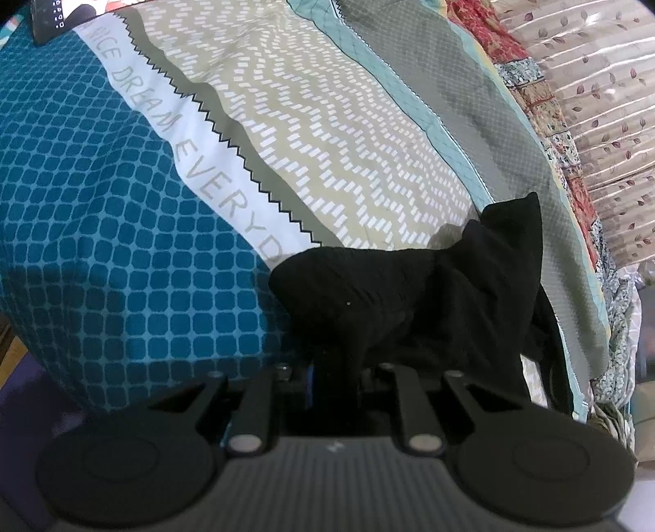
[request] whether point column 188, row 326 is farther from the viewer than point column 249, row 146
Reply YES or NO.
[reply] NO
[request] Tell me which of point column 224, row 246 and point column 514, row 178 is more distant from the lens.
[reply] Point column 514, row 178
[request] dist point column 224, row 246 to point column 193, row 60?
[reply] About 175 mm
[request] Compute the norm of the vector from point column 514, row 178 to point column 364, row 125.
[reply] About 429 mm
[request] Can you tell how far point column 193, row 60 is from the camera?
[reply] About 185 mm
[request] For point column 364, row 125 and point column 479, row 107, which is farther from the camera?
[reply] Point column 479, row 107
